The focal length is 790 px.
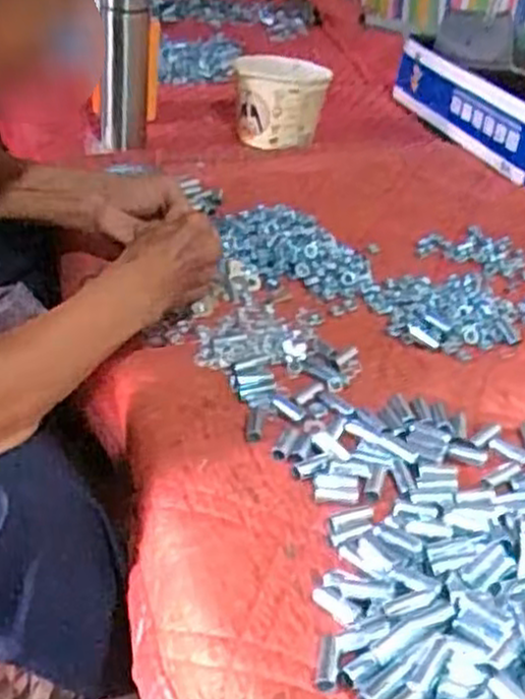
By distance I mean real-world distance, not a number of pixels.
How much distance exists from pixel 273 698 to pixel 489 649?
132mm

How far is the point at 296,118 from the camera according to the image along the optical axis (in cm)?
116.8

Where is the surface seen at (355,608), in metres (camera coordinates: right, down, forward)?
(0.060, 0.167, 0.511)

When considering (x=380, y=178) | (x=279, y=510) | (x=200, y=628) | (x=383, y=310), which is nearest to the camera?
(x=200, y=628)

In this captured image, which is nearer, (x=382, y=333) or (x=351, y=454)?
(x=351, y=454)

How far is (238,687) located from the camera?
0.48 m

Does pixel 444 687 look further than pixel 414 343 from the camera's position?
No

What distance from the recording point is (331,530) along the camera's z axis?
0.58m

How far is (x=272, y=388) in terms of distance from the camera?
0.70m

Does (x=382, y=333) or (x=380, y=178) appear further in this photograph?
(x=380, y=178)

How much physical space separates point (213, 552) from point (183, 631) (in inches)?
2.22

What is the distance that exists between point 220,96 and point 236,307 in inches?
25.62

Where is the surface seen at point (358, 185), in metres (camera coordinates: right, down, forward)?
(0.127, -0.217, 1.042)

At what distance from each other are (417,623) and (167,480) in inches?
8.51

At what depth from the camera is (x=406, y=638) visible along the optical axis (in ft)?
1.56

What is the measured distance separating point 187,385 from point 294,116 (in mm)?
614

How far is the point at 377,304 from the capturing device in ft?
2.78

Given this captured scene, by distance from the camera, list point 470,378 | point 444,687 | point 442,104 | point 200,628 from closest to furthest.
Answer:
1. point 444,687
2. point 200,628
3. point 470,378
4. point 442,104

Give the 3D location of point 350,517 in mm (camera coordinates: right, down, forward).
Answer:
(65, 124, 586)

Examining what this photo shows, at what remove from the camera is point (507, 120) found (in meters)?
1.17

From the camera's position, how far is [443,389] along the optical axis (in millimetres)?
729

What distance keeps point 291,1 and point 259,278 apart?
4.669 ft

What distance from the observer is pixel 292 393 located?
699mm
